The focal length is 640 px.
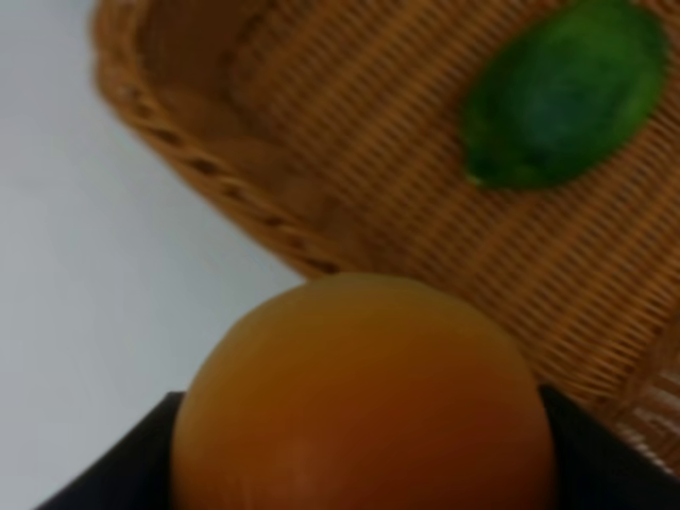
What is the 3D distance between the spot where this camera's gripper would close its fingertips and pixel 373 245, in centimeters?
15.2

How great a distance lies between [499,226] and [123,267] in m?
0.159

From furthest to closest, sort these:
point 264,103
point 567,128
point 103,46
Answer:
point 264,103 > point 567,128 > point 103,46

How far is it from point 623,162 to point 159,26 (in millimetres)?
208

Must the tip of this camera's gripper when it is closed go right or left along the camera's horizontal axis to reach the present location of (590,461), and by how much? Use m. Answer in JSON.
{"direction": "right", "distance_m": 0.037}

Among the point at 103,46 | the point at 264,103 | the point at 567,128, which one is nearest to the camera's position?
the point at 103,46

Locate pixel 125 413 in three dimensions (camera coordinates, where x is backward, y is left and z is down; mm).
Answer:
(-255, 84, 61)

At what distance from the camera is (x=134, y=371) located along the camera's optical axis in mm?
259

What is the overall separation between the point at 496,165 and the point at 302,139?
0.256 ft

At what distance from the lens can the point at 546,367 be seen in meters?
0.284

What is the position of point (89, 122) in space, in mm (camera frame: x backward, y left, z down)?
(-258, 99, -55)

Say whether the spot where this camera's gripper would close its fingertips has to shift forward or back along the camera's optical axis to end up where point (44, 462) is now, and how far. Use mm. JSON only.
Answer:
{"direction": "back", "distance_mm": 28}

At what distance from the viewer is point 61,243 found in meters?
0.254

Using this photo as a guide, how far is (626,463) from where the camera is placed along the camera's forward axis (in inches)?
4.06

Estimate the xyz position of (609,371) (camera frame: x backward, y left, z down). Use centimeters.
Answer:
(-29.0, -12.1, 5.0)

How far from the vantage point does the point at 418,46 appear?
273 millimetres

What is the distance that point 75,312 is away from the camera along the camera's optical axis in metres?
0.254

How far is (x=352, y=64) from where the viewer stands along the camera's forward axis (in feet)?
0.874

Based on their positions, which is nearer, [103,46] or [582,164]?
[103,46]

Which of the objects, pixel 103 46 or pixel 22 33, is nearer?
pixel 103 46

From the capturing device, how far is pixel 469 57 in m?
0.278

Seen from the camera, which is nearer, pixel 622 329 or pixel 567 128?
pixel 567 128

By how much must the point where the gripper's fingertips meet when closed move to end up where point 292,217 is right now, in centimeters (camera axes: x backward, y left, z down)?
(-9.1, 2.0, -4.5)

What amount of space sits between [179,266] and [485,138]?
131 mm

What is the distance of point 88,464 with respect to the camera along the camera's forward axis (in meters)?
0.102

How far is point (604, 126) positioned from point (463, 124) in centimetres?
4.9

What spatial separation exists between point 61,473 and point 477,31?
0.247 metres
